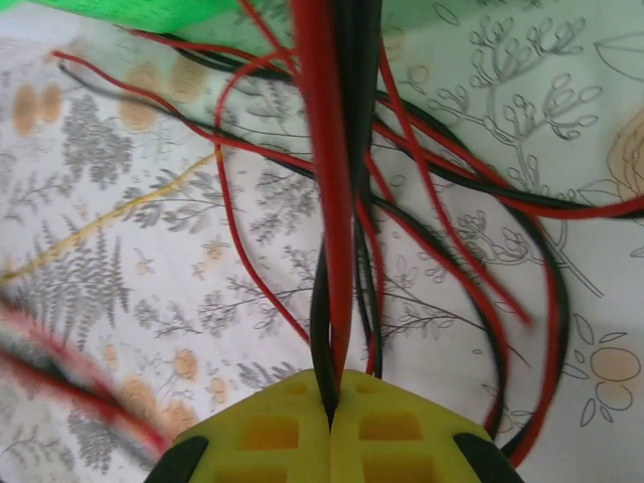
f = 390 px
Q1. Quick one: depth of point 28,335?
A1. The depth is 12.4in.

Q2. What distance is point 501,22 from the camera at?
A2. I'd say 5.4in.

Q3. closer to camera: point 182,394 or point 38,156?
A3. The nearer one is point 182,394.

Q4. Point 222,159 vs point 119,280: is the first one farther from the camera? Reply YES or NO.
A4. NO

Q5. Distance from point 28,335 to point 38,156?
A5. About 5.7in apart.

